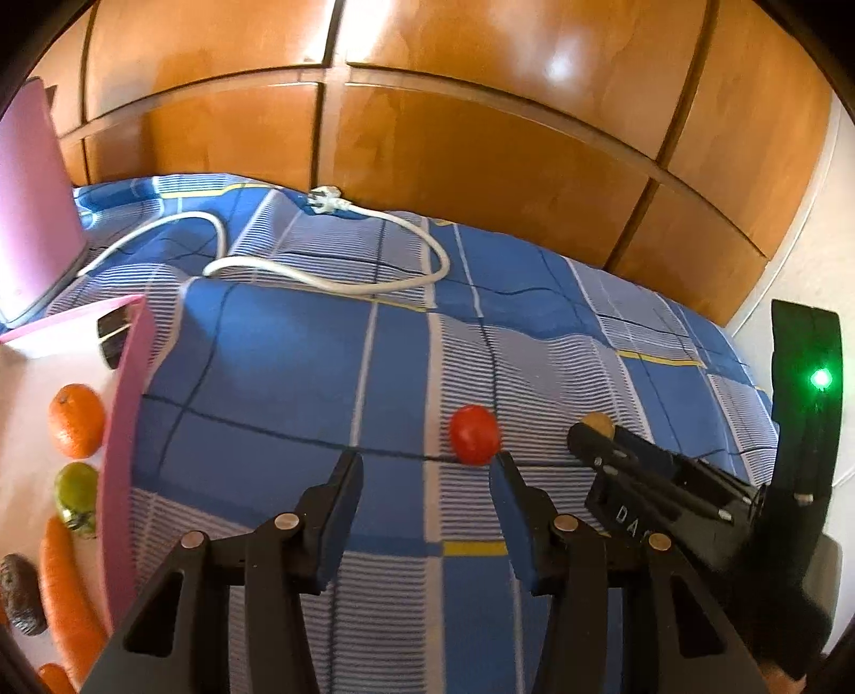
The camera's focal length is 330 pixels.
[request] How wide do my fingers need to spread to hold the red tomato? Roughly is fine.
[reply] approximately 1 inch
